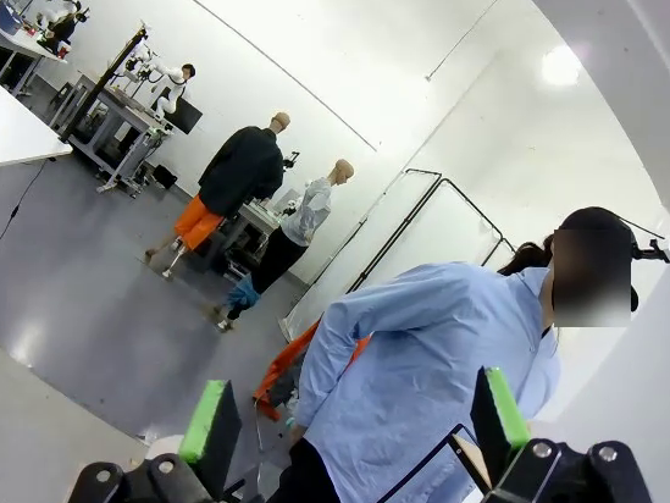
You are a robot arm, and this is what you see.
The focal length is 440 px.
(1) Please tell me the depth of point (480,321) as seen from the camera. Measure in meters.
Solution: roughly 0.81 meters
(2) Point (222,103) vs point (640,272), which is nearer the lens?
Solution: point (640,272)
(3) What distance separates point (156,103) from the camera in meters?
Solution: roughly 4.23 meters
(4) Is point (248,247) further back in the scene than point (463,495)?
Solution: yes
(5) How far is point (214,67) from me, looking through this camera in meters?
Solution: roughly 5.19 meters
